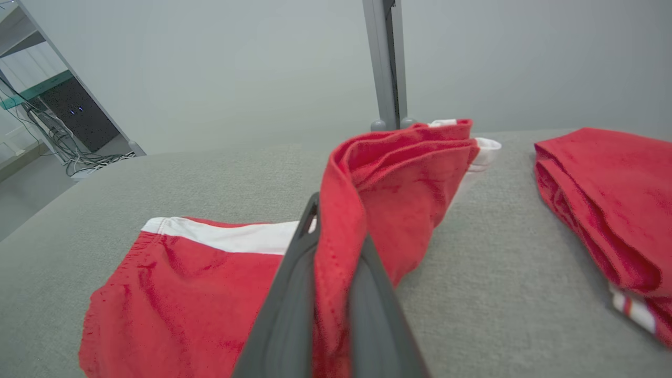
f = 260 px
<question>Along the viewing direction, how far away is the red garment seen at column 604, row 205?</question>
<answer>6.2 in</answer>
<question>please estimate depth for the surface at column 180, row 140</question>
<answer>35.5 in</answer>
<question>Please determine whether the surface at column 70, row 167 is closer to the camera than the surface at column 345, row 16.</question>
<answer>no</answer>
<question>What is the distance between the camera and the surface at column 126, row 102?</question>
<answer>33.4 in</answer>
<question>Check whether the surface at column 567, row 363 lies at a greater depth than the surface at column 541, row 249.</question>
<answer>no</answer>
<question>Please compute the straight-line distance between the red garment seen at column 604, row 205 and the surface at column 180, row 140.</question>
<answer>41.2 in</answer>
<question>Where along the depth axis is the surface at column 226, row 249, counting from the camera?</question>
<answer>8.5 in</answer>
